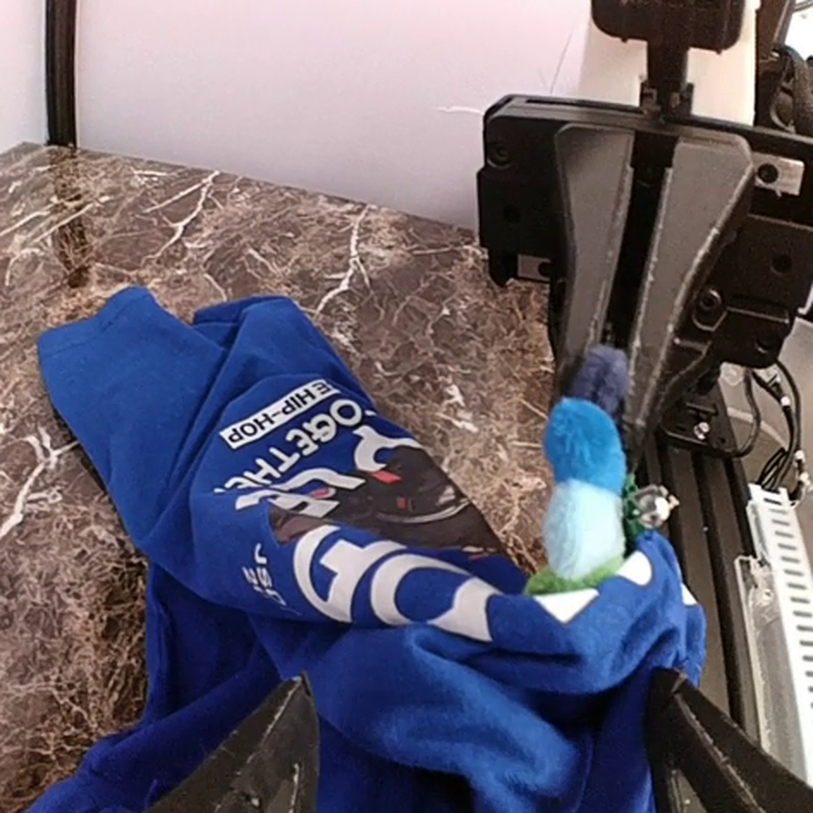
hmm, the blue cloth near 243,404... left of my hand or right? For the blue cloth near 243,404, it's left.
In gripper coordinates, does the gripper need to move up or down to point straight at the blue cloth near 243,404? It's down in the gripper's frame.
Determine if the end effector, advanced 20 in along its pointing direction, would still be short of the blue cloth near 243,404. No.
